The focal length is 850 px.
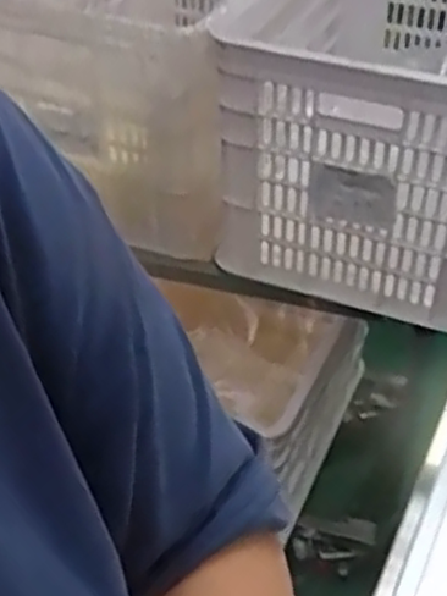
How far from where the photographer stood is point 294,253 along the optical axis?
1.061 meters

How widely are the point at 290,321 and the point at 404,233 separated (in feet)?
1.398

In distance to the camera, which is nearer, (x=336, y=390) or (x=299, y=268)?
(x=299, y=268)

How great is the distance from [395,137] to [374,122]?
0.028 m

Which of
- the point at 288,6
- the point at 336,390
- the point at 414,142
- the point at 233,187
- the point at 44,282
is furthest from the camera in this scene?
the point at 336,390

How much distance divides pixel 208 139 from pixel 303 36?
12.40 inches

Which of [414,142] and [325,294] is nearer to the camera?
[414,142]

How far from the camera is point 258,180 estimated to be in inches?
40.31

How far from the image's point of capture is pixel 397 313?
1051 millimetres

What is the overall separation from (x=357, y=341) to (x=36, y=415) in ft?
4.410

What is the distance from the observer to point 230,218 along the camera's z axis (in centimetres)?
108.8

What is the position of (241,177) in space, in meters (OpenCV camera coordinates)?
(0.022, -0.145, 1.038)

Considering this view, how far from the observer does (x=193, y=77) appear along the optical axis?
976 mm

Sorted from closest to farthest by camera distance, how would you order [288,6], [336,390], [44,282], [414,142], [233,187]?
[44,282], [414,142], [233,187], [288,6], [336,390]

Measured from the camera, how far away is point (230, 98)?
0.963m

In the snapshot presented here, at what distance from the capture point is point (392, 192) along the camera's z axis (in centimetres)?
95.9

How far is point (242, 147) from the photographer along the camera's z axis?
1004 millimetres

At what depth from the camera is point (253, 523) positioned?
13.21 inches

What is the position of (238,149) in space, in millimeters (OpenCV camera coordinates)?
(18, -173, 1008)

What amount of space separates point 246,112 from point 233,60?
0.189 ft

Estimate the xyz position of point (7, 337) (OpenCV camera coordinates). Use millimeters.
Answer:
(-57, 11, 225)

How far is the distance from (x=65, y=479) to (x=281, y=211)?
816mm

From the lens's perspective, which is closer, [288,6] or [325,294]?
[325,294]
